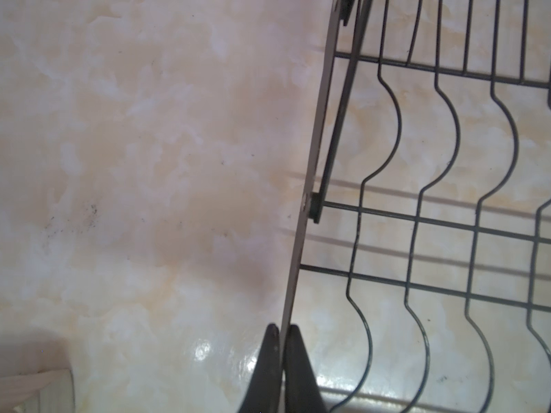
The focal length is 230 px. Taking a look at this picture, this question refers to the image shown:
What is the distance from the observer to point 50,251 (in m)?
0.168

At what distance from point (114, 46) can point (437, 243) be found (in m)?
0.273

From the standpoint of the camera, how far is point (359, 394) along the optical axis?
15.3 cm

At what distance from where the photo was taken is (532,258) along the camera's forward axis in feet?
0.502

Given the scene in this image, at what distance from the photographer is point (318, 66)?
6.73 inches

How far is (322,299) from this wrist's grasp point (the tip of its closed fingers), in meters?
0.072

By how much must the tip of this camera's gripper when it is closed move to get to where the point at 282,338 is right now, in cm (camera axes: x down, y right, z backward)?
(3.0, 0.4, -5.7)

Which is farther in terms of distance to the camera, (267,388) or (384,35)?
(384,35)

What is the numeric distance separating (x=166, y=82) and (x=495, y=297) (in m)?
0.273

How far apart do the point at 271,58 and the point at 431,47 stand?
118 mm

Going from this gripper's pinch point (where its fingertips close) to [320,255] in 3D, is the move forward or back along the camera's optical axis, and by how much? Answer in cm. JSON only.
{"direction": "forward", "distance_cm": 6.7}

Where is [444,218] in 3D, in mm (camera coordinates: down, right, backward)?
(8, 116, -157)

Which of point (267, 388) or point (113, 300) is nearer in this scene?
point (267, 388)

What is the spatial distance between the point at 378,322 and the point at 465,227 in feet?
0.280

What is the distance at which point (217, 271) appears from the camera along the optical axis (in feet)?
0.535

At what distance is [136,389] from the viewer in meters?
0.159

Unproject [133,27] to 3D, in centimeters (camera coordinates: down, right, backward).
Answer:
(-12.8, -10.8, -17.9)

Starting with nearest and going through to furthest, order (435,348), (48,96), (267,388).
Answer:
(267,388), (435,348), (48,96)

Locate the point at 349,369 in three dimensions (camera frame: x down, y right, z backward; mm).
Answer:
(103, 50, -155)

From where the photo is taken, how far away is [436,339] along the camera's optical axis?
0.502 ft

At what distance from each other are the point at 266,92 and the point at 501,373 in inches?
9.52

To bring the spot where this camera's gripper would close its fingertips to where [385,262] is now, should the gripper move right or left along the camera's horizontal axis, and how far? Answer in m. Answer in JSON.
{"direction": "right", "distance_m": 0.074}

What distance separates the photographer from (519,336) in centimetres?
15.1

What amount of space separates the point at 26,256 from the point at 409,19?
1.058 ft

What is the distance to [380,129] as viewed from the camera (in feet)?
0.538

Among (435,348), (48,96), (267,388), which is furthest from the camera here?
(48,96)
